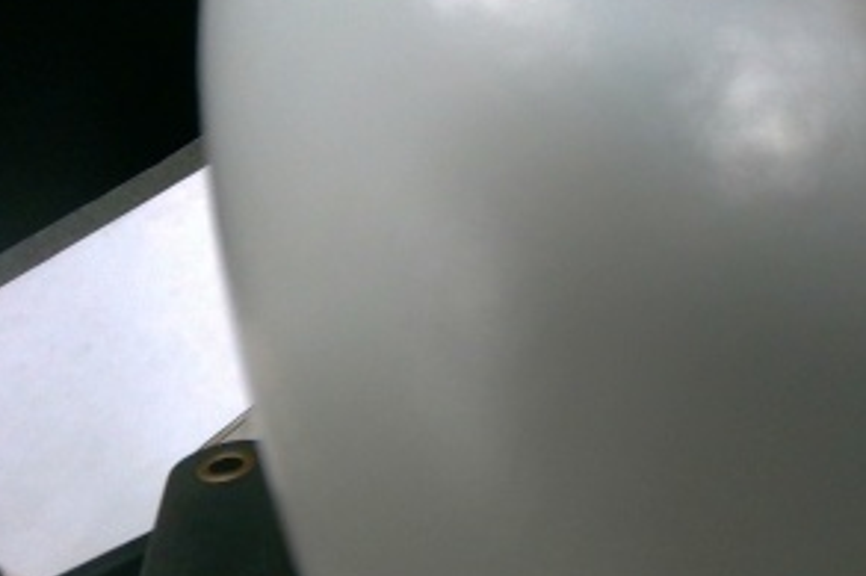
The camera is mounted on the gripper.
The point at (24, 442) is 0.000 metres above the table.
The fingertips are 0.202 metres off the table.
